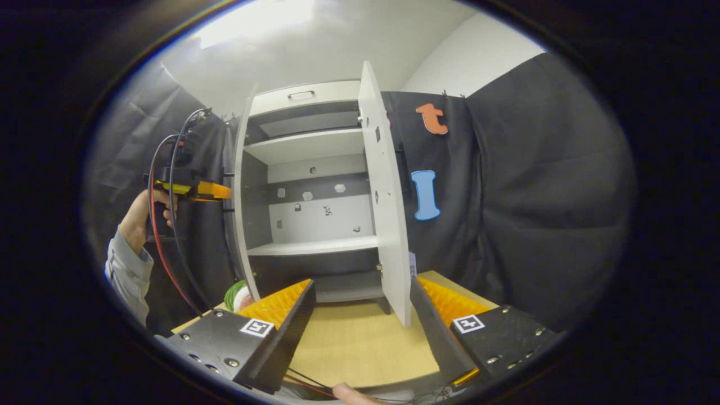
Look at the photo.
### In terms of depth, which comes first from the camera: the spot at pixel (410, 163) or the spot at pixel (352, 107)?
The spot at pixel (352, 107).

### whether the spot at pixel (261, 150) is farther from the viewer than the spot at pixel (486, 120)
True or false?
False.

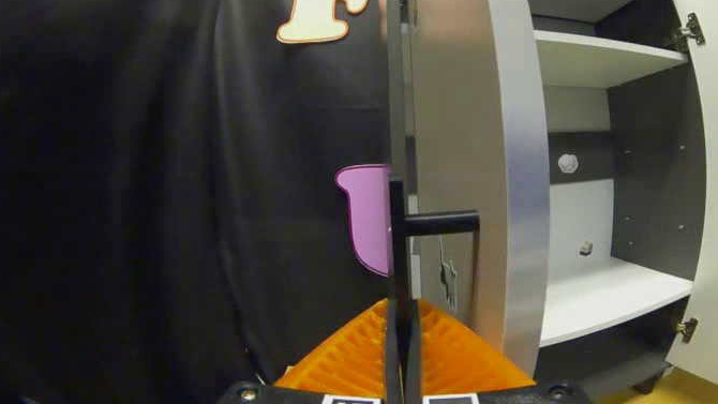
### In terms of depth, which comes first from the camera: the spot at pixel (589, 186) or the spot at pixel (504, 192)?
The spot at pixel (504, 192).

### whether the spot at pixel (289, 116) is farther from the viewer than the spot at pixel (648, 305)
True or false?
True.

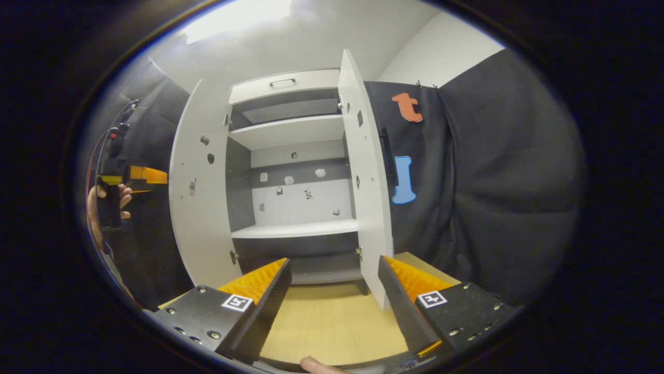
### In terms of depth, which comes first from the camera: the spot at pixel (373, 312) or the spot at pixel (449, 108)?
The spot at pixel (373, 312).

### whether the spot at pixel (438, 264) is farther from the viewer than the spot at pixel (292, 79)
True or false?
True.

